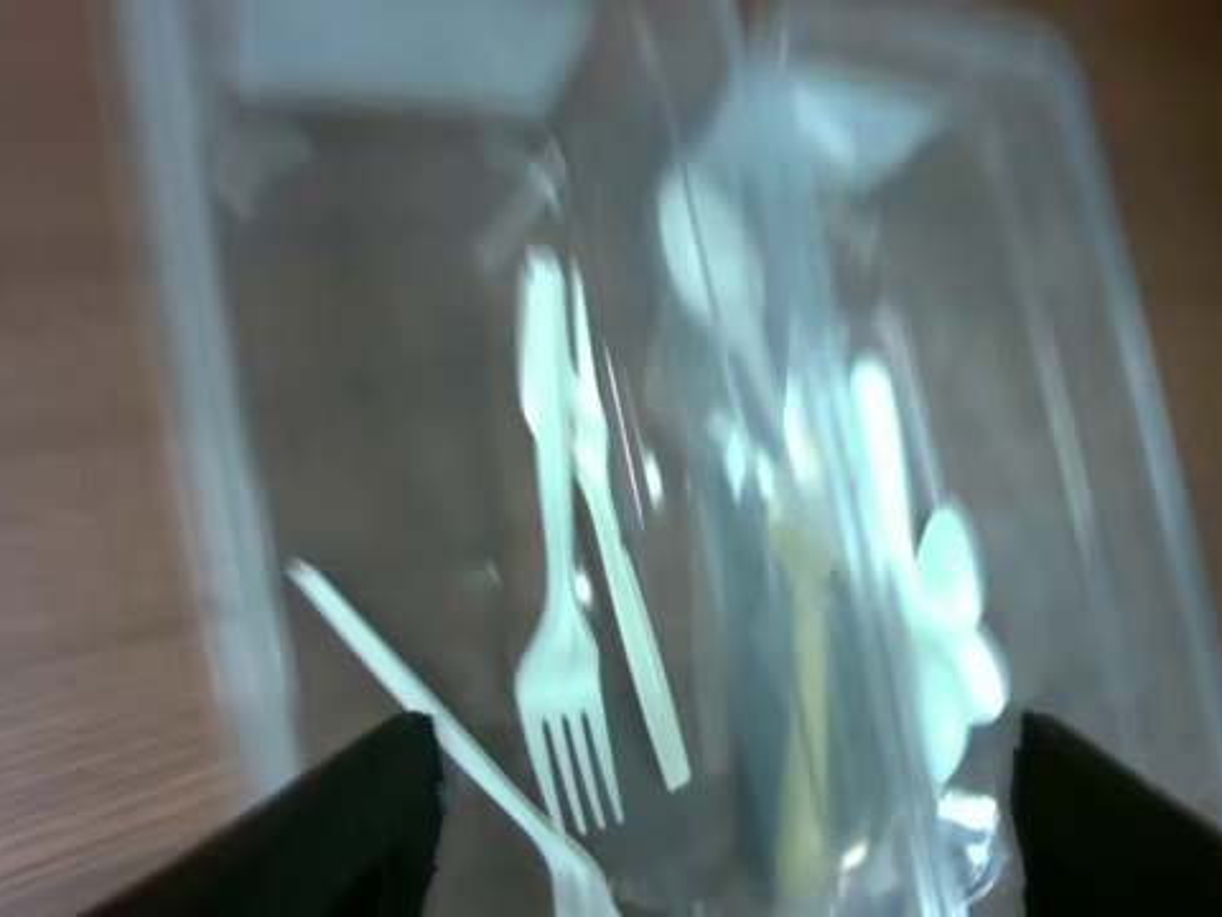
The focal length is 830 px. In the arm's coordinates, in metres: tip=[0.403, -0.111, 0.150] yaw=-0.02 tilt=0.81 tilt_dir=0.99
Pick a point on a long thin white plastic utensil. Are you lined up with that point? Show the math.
Long thin white plastic utensil: at (579, 877)
Going straight down, the gripper lands at: (448, 678)
Error right in the picture ≈ 0.041 m
Error up in the picture ≈ -0.058 m
Picture right, in the arm's axes = (cos(yaw), sin(yaw)) = (cos(-0.02), sin(-0.02)) = (1.000, -0.020)
Picture up, in the arm's axes = (-sin(yaw), cos(yaw)) = (0.020, 1.000)
Move = error right × picture right + error up × picture up = 0.041 × (1.000, -0.020) + (-0.058) × (0.020, 1.000) = (0.040, -0.059) m
Target = tip + move = (0.403, -0.111) + (0.040, -0.059) = (0.443, -0.170) m
Distance to move = √(0.040² + (-0.059)²) = 0.071 m
Lined up (within 0.02 m)? 0.071 ≥ 0.02, so no
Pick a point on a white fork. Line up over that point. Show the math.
White fork: at (556, 686)
Going straight down, the gripper lands at: (448, 678)
Error right in the picture ≈ 0.031 m
Error up in the picture ≈ -0.003 m
Picture right, in the arm's axes = (cos(yaw), sin(yaw)) = (cos(-0.02), sin(-0.02)) = (1.000, -0.020)
Picture up, in the arm's axes = (-sin(yaw), cos(yaw)) = (0.020, 1.000)
Move = error right × picture right + error up × picture up = 0.031 × (1.000, -0.020) + (-0.003) × (0.020, 1.000) = (0.031, -0.004) m
Target = tip + move = (0.403, -0.111) + (0.031, -0.004) = (0.434, -0.115) m
Distance to move = √(0.031² + (-0.004)²) = 0.031 m
Lined up before the move (within 0.02 m)? 0.031 ≥ 0.02, so no
